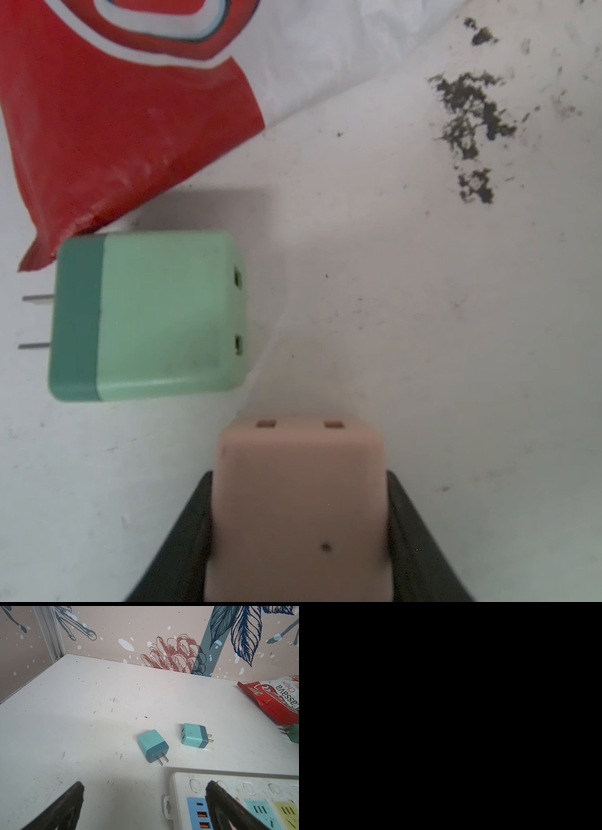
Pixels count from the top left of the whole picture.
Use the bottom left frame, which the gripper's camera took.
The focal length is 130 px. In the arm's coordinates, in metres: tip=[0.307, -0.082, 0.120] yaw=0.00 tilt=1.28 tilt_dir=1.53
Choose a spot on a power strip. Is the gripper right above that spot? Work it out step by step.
Power strip: pixel (256, 786)
Spot straight below the gripper: (131, 820)
Offset right in the picture: about 0.185 m
Offset up in the picture: about 0.035 m
Picture right, in the arm's axes = (cos(yaw), sin(yaw)) = (cos(0.00), sin(0.00)) = (1.000, 0.000)
Picture up, in the arm's axes = (-sin(yaw), cos(yaw)) = (0.000, 1.000)
Move = offset right * picture right + offset up * picture up = 0.185 * (1.000, 0.000) + 0.035 * (0.000, 1.000) = (0.185, 0.035) m
New position = tip + move = (0.307, -0.082) + (0.185, 0.035) = (0.492, -0.047) m
Distance to move = sqrt(0.185^2 + 0.035^2) = 0.188 m
Lined up (within 0.02 m)? 0.188 >= 0.02, so no
